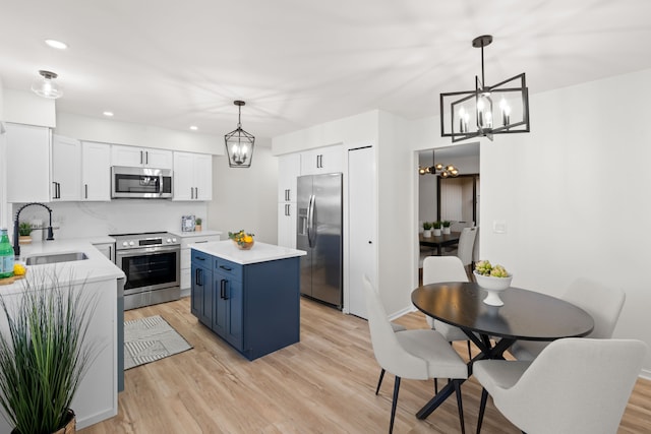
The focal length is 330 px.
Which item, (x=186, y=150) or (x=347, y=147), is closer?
(x=347, y=147)

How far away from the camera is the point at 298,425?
2.06 m

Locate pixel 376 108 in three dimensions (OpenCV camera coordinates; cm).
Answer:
(58, -123, 368)

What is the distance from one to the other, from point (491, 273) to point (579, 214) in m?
1.53

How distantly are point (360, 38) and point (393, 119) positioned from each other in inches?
72.9

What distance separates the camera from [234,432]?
6.57 ft

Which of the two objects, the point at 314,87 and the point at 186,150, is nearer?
the point at 314,87

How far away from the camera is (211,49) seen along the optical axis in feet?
7.60

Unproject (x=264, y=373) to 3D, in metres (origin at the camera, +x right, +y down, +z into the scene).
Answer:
(-0.50, 1.28, 2.68)

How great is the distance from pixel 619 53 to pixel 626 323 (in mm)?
2136

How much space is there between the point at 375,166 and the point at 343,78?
117 centimetres

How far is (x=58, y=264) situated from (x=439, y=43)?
3.17m

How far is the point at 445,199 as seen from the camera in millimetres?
8305

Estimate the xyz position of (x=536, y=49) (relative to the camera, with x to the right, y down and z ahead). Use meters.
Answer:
(1.45, -1.16, 2.25)

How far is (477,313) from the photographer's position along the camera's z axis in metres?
1.92

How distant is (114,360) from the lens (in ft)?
7.03

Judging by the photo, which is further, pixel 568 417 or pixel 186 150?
pixel 186 150

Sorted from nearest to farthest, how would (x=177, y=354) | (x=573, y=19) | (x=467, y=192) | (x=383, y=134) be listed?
(x=573, y=19)
(x=177, y=354)
(x=383, y=134)
(x=467, y=192)

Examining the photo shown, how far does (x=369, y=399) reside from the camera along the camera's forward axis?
7.63ft

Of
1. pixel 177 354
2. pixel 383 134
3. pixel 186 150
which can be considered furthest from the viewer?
pixel 186 150

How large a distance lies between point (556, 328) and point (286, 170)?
13.1ft

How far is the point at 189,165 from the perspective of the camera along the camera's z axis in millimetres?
4980

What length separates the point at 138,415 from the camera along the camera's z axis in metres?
2.16
